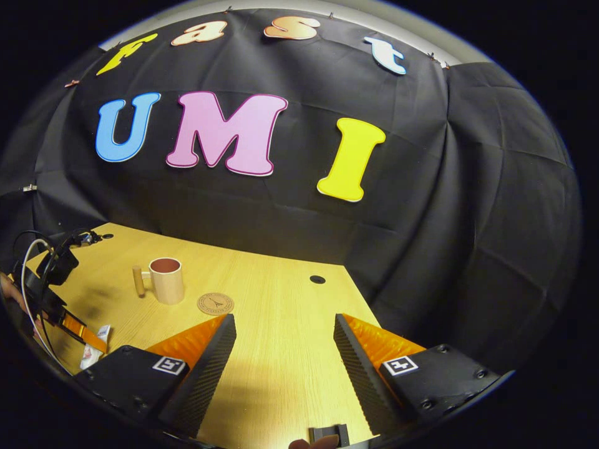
The distance between the camera and the cup at x=167, y=280 comes out to 34.2 centimeters.
The distance between the lens and the coaster at x=214, y=304 is 40.6 centimeters.
Pixel x=248, y=222 lies at roughly 69.3 centimeters from the camera.
The direct distance between the coaster at x=214, y=304 and the cup at x=167, y=280 works out to 13.0 centimeters.
The distance of pixel x=255, y=156 from pixel x=324, y=310 is about 54.6 centimeters.
Of pixel x=362, y=293 and pixel x=255, y=156, the more distant from the viewpoint is pixel x=362, y=293.
When pixel x=324, y=310 and pixel x=379, y=248 are compared by camera distance, the farther is pixel x=379, y=248.
